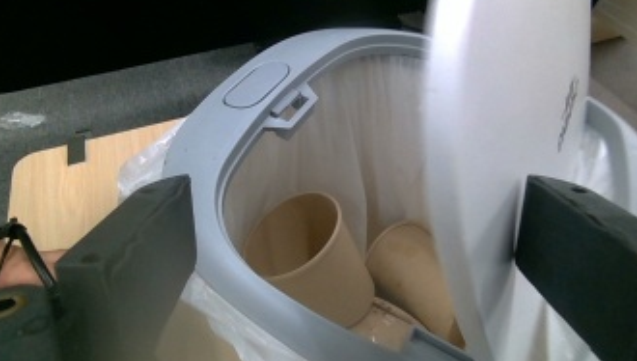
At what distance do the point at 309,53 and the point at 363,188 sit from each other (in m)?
0.126

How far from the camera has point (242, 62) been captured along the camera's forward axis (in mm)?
1683

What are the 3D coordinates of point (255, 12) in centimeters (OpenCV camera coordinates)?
(-21.5, -57.8, 142.6)

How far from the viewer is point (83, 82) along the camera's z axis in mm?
1605

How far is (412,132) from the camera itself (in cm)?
28.1

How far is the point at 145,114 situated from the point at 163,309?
5.121 feet

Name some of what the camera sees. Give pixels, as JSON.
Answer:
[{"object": "lid", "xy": [506, 134]}]

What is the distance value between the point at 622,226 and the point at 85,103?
1.747 meters

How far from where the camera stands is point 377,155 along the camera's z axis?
305 mm

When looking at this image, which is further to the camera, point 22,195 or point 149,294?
point 22,195

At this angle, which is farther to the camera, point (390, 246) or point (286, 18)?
point (286, 18)

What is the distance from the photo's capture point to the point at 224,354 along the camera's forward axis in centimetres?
36.9

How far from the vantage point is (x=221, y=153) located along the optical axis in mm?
182

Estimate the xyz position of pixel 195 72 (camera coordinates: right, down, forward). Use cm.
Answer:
(-48.4, -42.9, 164.8)

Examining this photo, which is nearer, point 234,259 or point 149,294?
point 149,294

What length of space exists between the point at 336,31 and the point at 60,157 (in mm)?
423

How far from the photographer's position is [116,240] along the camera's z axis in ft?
0.229

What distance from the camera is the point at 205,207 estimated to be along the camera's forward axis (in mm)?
166
